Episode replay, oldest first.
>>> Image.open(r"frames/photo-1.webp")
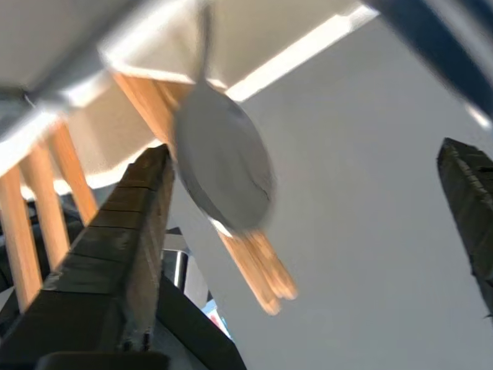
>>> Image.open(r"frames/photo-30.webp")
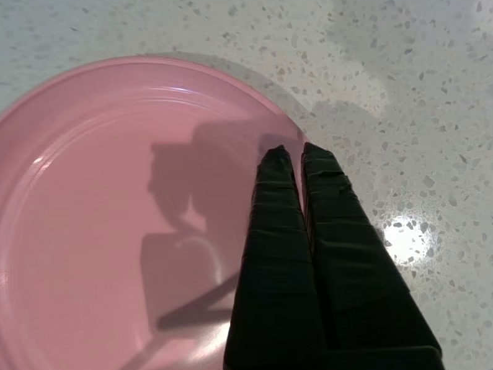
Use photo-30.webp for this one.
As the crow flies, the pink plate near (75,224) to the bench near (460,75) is 0.201 meters.
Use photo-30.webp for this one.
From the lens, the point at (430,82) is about 0.194 meters away.
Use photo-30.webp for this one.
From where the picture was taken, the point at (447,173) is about 0.190 meters away.
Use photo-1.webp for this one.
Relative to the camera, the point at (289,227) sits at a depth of 0.217 meters.
